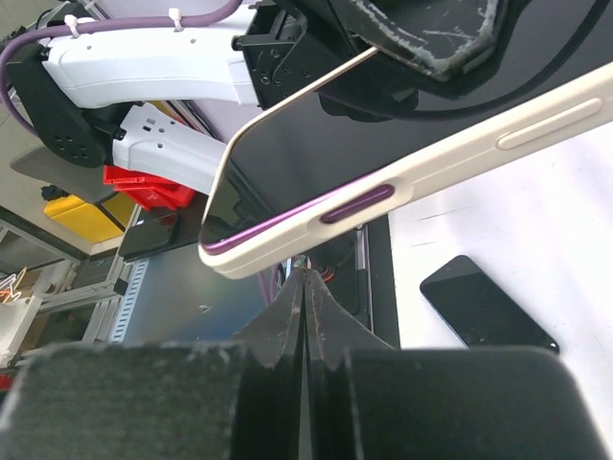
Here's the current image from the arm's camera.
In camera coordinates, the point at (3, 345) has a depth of 29.7 inches.
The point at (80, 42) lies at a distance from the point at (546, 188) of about 20.0 inches.
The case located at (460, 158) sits 3.0 inches from the camera.
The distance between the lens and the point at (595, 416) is 12.7 inches.
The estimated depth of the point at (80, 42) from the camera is 11.5 inches.
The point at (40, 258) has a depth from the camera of 97.1 inches.
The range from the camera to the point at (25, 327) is 30.8 inches.
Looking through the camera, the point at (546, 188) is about 17.9 inches away.
